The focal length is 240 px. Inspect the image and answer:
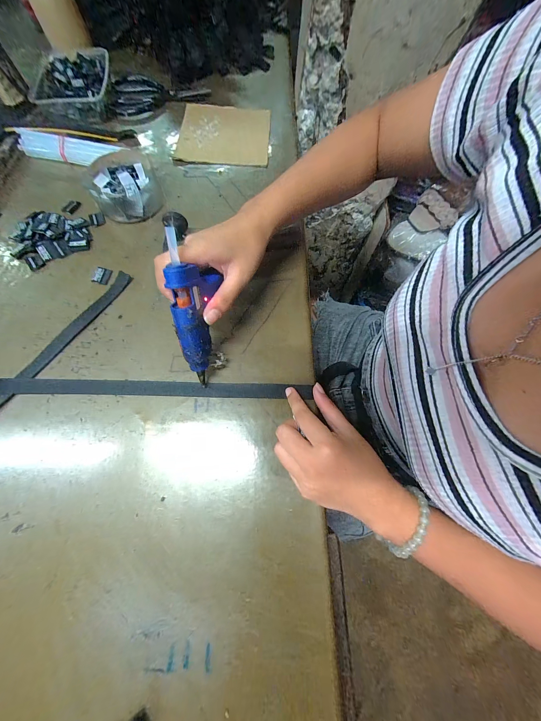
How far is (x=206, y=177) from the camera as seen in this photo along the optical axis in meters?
0.402

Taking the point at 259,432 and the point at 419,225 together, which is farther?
the point at 419,225

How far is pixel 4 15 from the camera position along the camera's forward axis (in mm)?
526

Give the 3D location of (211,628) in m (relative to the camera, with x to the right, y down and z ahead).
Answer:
(-0.049, 0.224, 0.203)

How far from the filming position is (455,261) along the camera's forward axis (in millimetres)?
189

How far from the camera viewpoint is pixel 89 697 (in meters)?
0.187

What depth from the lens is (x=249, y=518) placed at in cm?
23.3

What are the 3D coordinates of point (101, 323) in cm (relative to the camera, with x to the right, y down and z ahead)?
(-20.9, -4.6, 30.1)

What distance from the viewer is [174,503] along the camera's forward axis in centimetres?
23.4

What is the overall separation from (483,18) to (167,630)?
0.754 m

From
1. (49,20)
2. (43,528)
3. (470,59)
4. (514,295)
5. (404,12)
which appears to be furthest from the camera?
(49,20)

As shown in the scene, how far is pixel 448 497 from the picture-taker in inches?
7.31

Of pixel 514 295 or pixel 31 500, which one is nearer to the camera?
pixel 514 295

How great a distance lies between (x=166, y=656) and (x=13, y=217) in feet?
1.855

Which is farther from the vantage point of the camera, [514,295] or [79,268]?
[79,268]

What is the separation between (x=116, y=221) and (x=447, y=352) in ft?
1.490

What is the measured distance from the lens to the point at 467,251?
18.5cm

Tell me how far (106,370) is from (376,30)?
21.60 inches

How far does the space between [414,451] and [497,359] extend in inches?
3.87

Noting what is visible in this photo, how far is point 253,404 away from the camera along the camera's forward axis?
0.891 feet

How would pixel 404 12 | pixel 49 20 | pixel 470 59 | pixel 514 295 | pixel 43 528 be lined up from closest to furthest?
pixel 514 295, pixel 470 59, pixel 43 528, pixel 404 12, pixel 49 20

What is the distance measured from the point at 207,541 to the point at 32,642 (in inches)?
5.95

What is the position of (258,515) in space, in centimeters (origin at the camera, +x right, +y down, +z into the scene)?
(-1.2, 14.9, 23.4)
